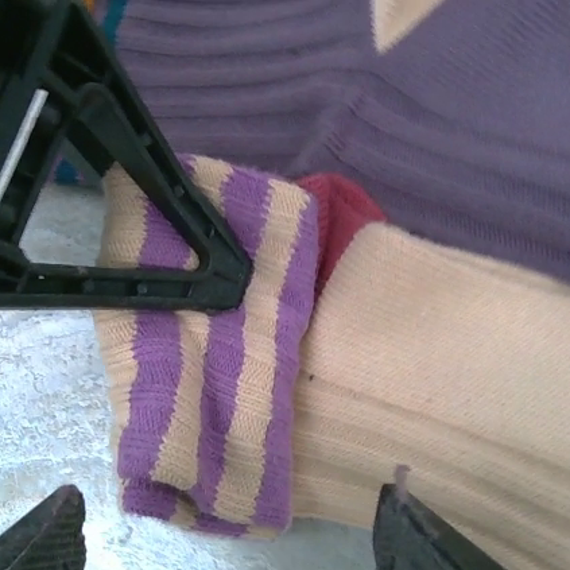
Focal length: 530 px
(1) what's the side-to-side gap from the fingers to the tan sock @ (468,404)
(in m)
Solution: right: 0.060 meters
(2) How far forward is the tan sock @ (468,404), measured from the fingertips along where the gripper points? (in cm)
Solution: roughly 3.9 centimeters
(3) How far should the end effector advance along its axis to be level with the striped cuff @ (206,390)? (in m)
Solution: roughly 0.040 meters
